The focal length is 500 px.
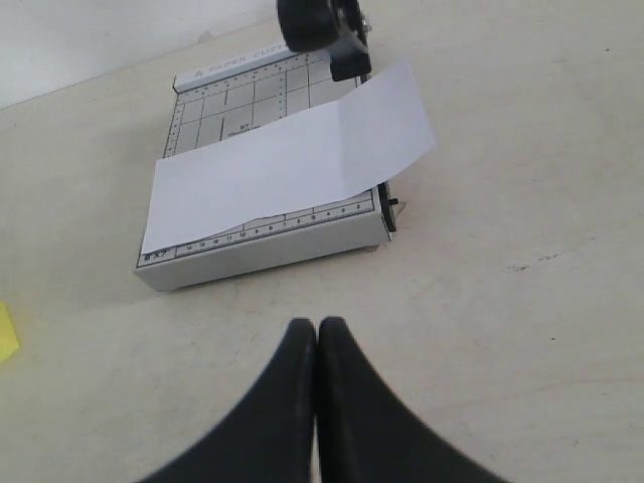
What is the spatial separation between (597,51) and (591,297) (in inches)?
8.28

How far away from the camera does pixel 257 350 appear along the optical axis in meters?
0.32

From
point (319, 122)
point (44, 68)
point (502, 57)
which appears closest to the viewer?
point (319, 122)

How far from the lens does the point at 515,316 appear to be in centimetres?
27.8

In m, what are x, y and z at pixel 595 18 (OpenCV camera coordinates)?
(0.224, -0.157, 0.404)

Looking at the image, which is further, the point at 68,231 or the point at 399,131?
the point at 68,231

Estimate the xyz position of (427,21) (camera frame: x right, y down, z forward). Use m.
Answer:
(0.106, -0.184, 0.480)

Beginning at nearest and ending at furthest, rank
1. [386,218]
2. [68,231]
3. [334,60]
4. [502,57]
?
1. [334,60]
2. [386,218]
3. [502,57]
4. [68,231]

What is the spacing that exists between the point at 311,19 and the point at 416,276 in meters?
0.20

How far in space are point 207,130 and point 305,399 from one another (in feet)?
1.20

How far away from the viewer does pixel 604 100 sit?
35.0 cm

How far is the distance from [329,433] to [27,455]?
332mm

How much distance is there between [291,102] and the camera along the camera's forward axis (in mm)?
408

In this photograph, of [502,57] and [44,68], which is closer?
[502,57]

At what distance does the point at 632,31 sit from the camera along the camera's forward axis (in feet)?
1.25

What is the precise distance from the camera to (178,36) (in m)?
0.61

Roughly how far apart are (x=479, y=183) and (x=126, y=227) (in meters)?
0.30

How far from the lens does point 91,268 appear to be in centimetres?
42.1

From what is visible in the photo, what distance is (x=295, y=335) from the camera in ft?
0.35

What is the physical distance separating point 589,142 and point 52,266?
434 mm

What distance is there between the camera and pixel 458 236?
12.62 inches

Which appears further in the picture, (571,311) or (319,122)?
(319,122)

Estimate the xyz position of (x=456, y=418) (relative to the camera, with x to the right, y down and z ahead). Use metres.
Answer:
(0.071, 0.104, 0.256)
